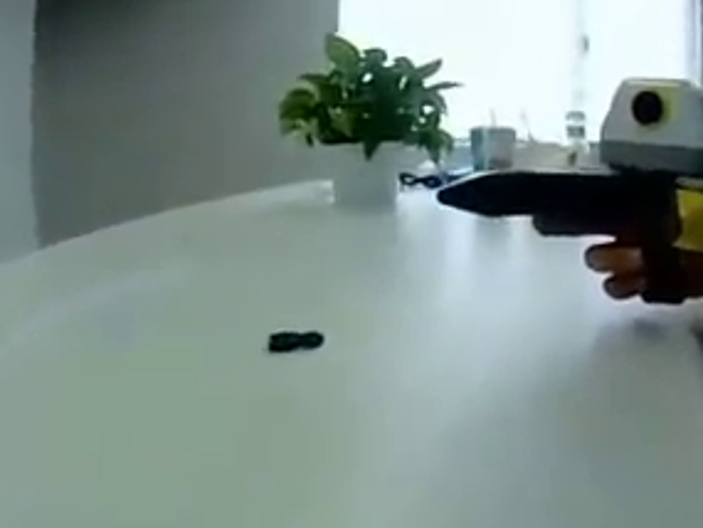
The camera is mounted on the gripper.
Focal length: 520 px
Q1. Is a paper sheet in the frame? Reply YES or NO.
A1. NO.

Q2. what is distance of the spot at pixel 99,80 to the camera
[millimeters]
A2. Close to 2847 millimeters.

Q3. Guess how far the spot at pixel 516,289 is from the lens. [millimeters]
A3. 407 millimeters.

